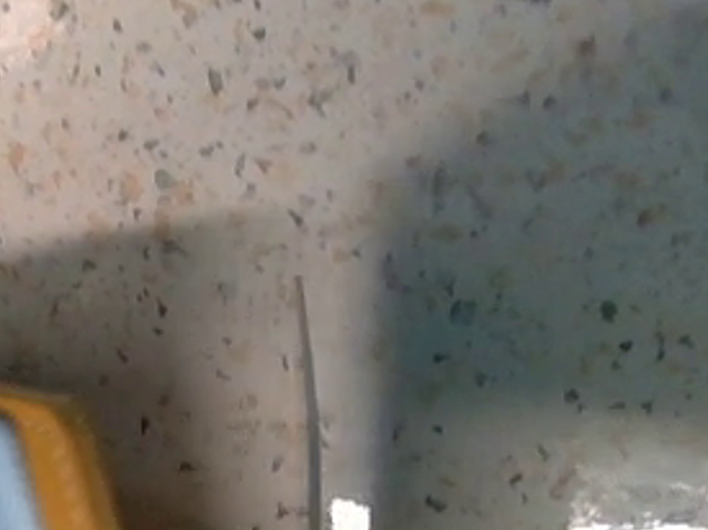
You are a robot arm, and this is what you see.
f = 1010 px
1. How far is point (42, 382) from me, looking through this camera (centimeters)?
15.7 centimeters, roughly.
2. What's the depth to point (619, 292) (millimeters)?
I'd estimate 121 millimeters.
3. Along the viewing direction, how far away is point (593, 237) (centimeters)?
12.1 centimeters.
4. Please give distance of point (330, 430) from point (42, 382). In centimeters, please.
I'd say 5.0 centimeters.
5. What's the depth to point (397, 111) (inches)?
Roughly 5.0 inches.
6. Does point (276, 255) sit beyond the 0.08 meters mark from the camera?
yes
